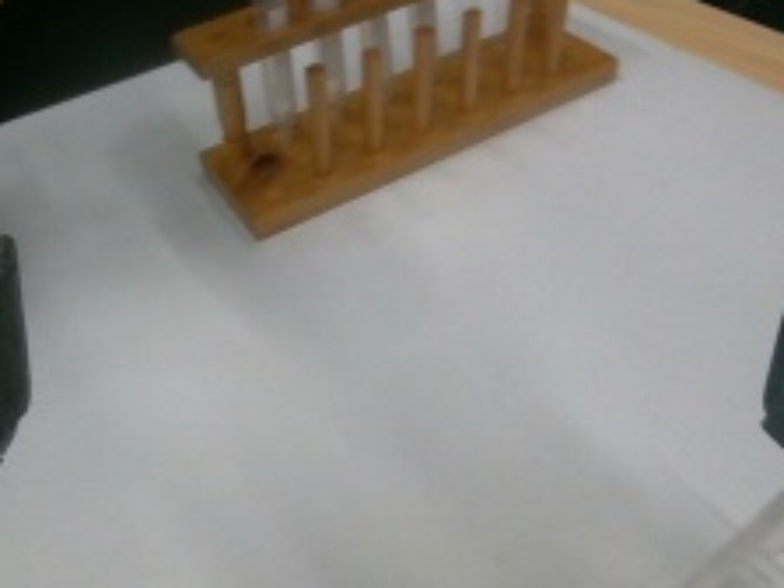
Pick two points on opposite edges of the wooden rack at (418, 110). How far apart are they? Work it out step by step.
Real span ≈ 19.3 cm
Opposite edges: (225, 132), (563, 18)
Apparent span = √((563 − 225)² + (132 − 18)²) = 357 px
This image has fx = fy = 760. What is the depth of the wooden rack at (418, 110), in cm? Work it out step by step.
Distance = focal length × real span / apparent span = 760 × 19.3 / 357 = 41.1 cm
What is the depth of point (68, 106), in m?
0.48
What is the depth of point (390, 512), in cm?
26.3
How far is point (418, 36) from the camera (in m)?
0.37
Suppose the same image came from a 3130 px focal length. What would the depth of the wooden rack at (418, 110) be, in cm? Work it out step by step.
Distance = focal length × real span / apparent span = 3130 × 19.3 / 357 = 169.2 cm
